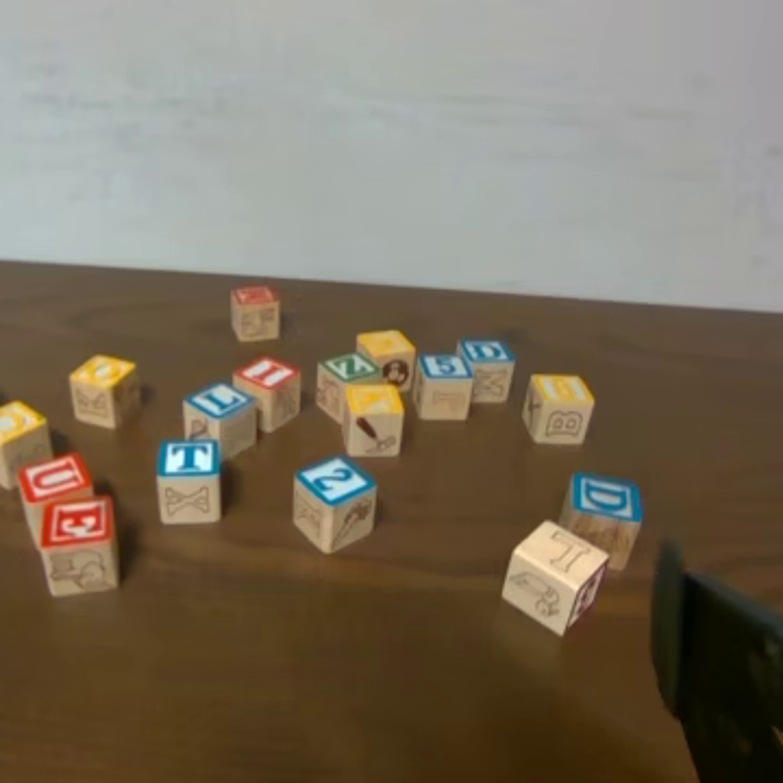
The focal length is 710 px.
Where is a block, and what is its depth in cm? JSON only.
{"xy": [557, 562], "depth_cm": 29.9}
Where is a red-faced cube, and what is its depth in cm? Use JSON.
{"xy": [268, 379], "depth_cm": 41.6}
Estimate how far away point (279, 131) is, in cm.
56.4
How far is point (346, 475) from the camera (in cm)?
34.2
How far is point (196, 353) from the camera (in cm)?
50.4
